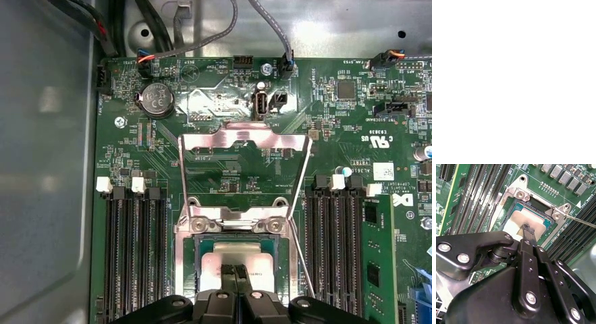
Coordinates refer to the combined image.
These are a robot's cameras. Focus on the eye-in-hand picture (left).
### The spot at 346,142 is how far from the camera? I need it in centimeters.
17.2 cm

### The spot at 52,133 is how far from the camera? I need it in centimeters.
13.2 cm

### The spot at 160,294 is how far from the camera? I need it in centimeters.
16.4 cm

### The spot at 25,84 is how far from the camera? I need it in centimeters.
11.4 cm

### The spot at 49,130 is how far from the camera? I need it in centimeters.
13.0 cm

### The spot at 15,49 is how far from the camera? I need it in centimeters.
10.8 cm

